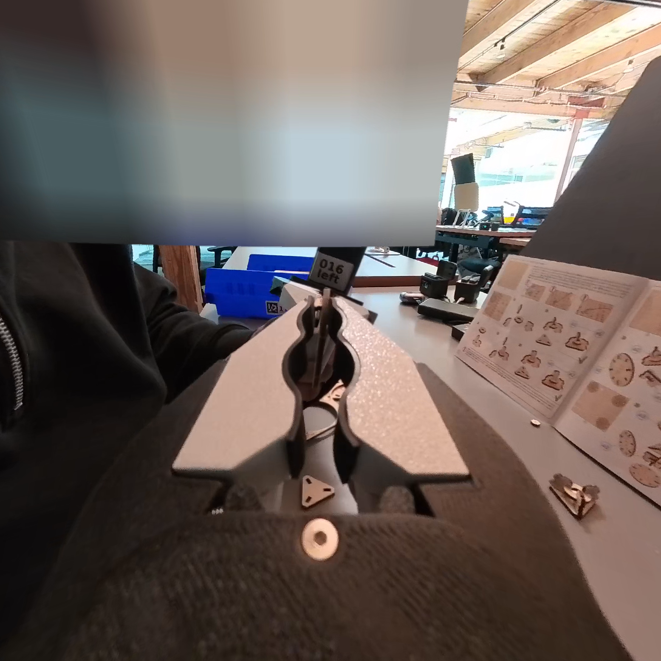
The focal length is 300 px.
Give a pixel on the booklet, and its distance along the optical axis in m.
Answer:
[571,351], 0.340 m

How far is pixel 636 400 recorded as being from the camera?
27.8 cm

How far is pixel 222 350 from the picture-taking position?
1.111 ft

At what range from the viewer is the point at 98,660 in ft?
0.123

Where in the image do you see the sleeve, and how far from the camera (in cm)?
[195, 338], 35.9 cm

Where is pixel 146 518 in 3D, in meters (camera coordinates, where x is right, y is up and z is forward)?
(-0.034, -0.035, 0.055)

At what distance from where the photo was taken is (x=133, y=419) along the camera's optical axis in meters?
0.245

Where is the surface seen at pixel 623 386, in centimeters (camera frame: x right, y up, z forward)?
(26.9, -5.2, 29.0)

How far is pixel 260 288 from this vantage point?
0.592 meters

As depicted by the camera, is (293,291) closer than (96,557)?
No

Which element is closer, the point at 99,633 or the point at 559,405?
the point at 99,633

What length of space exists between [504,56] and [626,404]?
279.14 inches

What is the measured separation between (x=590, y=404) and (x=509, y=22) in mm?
5791

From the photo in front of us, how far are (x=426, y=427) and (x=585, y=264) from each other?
0.427 m

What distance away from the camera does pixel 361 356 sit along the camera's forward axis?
9.7 centimetres

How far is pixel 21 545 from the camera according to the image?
0.518 feet

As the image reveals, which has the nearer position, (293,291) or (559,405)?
(293,291)

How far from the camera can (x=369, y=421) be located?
75 mm

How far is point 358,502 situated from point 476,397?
225 mm
